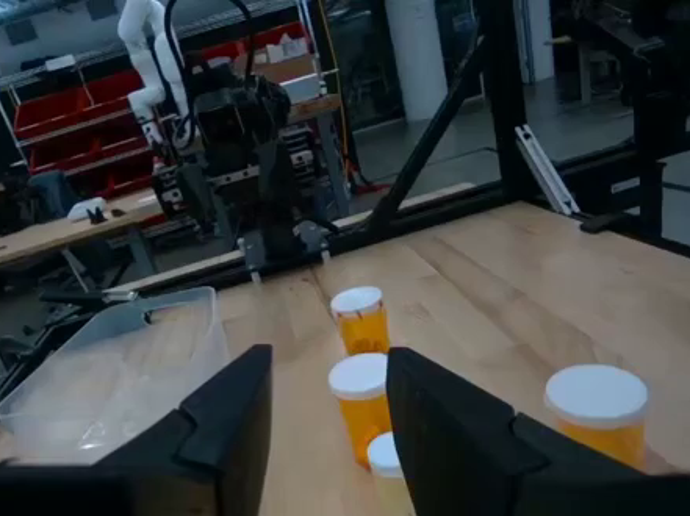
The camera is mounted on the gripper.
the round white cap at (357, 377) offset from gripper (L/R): 3.1 centimetres to the right.
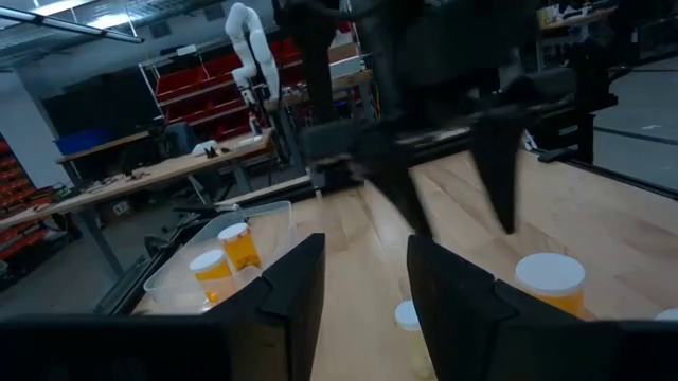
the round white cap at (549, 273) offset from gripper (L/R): 14.3 centimetres to the right.
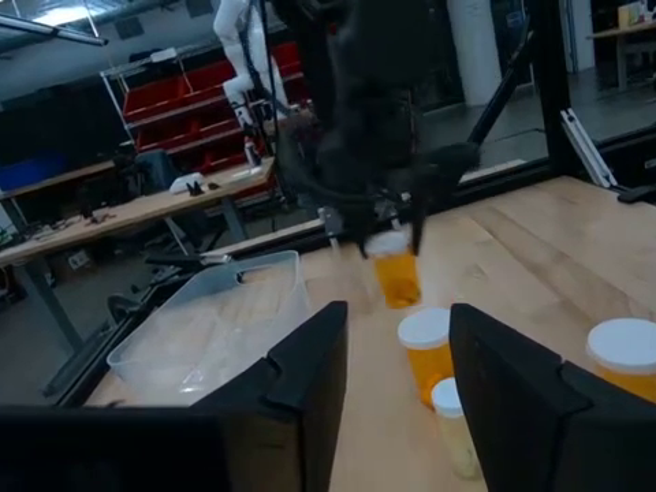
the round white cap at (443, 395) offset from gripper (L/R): 3.6 centimetres to the right.
